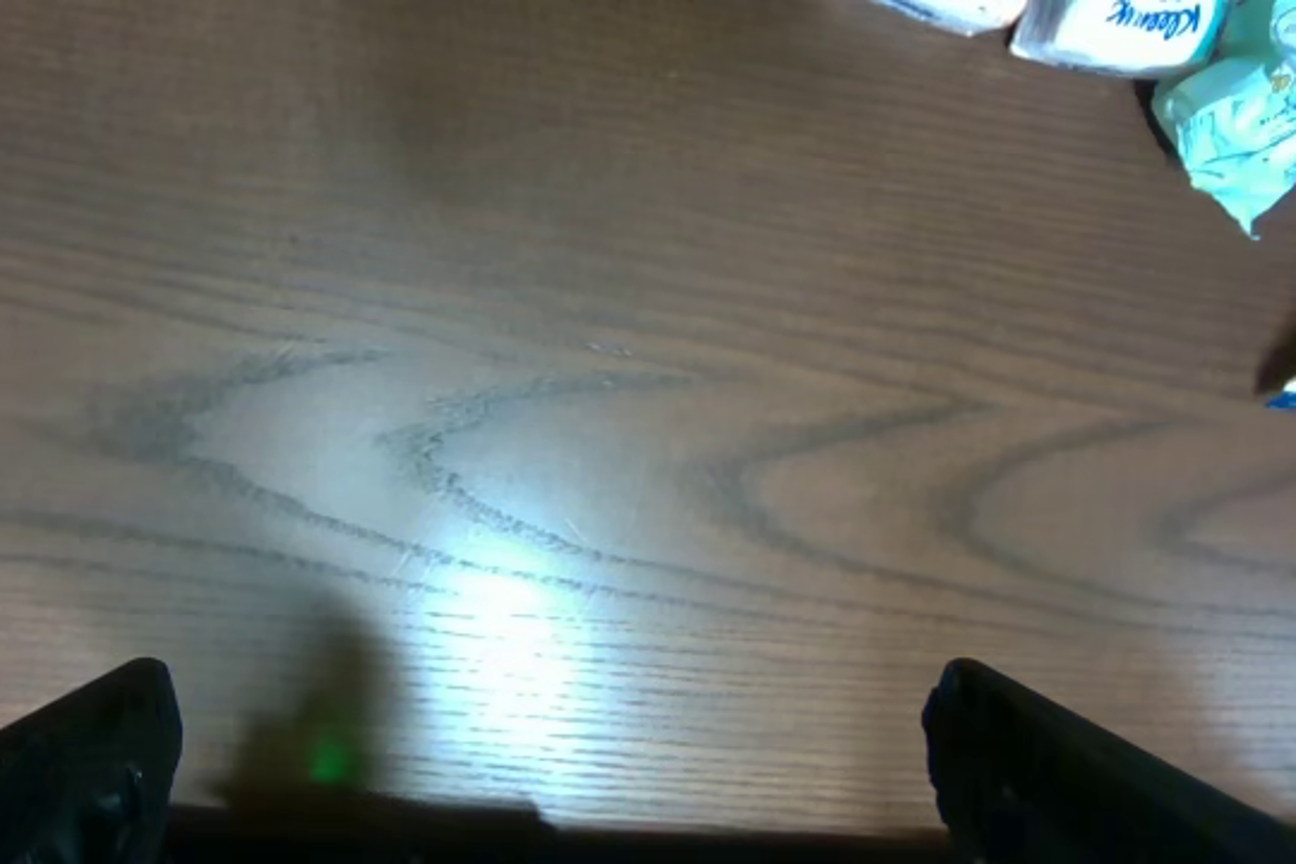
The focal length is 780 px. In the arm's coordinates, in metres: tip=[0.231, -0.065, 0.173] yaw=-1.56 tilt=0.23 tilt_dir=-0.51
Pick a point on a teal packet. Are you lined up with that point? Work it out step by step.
Teal packet: pixel (1230, 111)
Going straight down, the gripper lands at: (481, 393)
Error right in the picture: about 0.230 m
Error up in the picture: about 0.095 m
Picture right, in the arm's axes = (cos(yaw), sin(yaw)) = (cos(-1.56), sin(-1.56)) = (0.011, -1.000)
Picture up, in the arm's axes = (-sin(yaw), cos(yaw)) = (1.000, 0.011)
Move = error right * picture right + error up * picture up = 0.230 * (0.011, -1.000) + 0.095 * (1.000, 0.011) = (0.098, -0.229) m
Target = tip + move = (0.231, -0.065) + (0.098, -0.229) = (0.329, -0.294) m
Distance to move = sqrt(0.098^2 + (-0.229)^2) = 0.249 m
Lined up (within 0.02 m)? 0.249 >= 0.02, so no
